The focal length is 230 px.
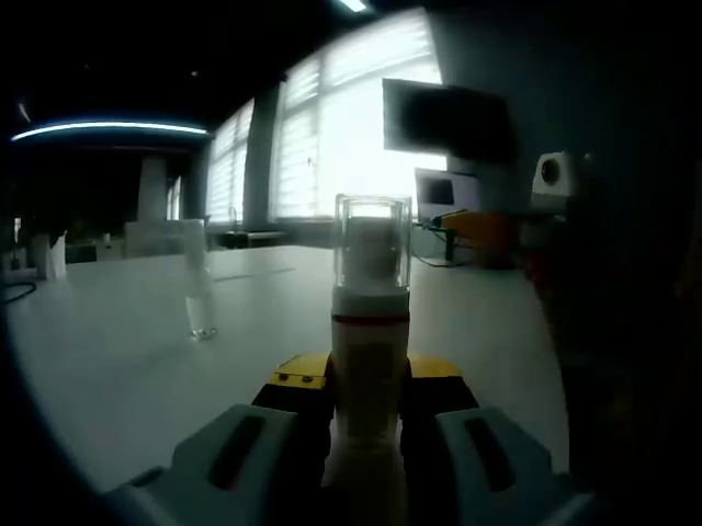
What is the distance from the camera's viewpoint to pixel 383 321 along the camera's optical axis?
80mm

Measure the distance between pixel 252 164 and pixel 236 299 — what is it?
97.28 inches

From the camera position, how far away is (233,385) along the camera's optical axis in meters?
0.14

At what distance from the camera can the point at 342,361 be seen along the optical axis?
8.6cm

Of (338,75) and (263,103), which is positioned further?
(263,103)

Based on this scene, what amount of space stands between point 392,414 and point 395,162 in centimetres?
147.2

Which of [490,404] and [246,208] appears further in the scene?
[246,208]

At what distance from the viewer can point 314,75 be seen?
69.70 inches

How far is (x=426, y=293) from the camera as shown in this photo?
0.39 m

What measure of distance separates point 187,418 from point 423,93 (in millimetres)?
1144

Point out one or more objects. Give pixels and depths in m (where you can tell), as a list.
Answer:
- small see-through bottle (199, 296)
- cover (373, 243): 0.078 m
- dark flat monitor (444, 117): 0.819 m
- pump bottle (370, 384): 0.084 m

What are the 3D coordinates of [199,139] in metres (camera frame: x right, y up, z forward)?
(-2.984, 2.183, 3.295)

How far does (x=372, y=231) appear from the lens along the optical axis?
0.08 m

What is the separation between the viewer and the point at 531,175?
0.80 meters

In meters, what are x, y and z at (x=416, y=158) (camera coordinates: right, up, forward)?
(0.357, 0.583, 1.299)

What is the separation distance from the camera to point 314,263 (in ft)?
2.33

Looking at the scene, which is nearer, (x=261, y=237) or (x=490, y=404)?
(x=490, y=404)

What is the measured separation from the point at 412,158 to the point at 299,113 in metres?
1.30
